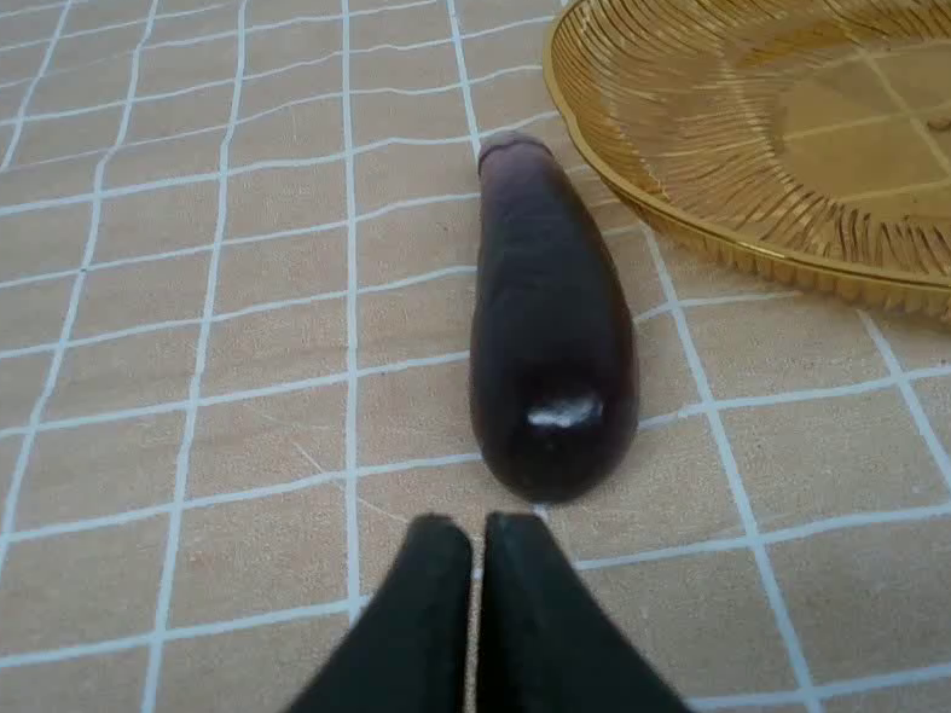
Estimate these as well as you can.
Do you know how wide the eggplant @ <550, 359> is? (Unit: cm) 4.0 cm.
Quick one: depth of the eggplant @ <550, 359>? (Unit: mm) 257 mm.
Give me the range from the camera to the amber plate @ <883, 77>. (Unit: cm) 38.0 cm.
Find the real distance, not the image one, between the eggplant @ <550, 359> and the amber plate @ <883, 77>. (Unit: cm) 20.0 cm.
